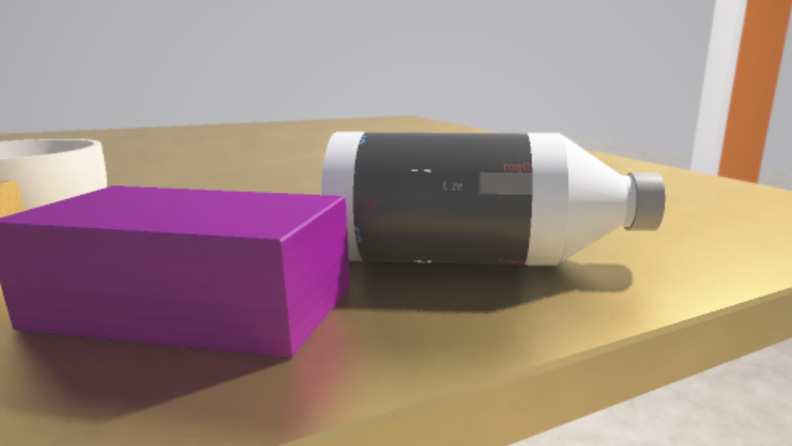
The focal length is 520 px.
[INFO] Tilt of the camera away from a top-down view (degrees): 73°
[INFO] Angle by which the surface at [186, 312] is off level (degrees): 90°
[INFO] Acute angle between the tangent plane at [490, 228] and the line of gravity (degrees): 10°
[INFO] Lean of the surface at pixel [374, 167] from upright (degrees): 39°
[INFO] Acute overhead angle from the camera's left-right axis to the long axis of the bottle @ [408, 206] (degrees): 8°
